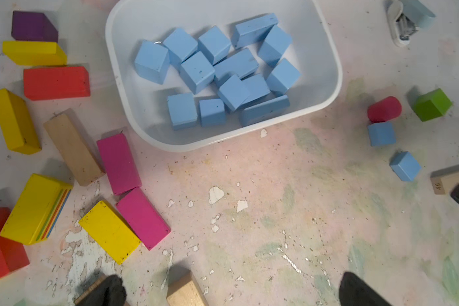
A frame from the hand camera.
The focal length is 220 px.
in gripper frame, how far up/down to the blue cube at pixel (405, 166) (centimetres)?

Down by 7.8cm.

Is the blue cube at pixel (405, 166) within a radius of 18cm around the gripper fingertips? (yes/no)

No.

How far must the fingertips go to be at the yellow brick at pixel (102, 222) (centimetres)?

19.3cm.

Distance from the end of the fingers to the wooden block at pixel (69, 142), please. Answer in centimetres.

23.8cm.

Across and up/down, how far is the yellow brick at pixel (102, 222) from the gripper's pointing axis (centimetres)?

Left by 13.4cm, then down by 8.0cm.

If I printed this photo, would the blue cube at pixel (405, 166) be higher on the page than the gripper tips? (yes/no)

Yes.

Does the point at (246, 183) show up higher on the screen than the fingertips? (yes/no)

Yes.

